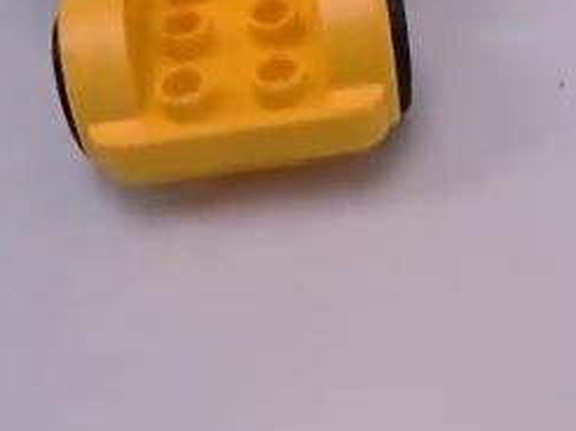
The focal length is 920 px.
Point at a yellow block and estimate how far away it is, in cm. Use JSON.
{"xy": [204, 66], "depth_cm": 16.0}
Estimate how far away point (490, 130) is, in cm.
17.6
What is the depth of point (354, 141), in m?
0.162
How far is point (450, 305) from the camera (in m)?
0.154
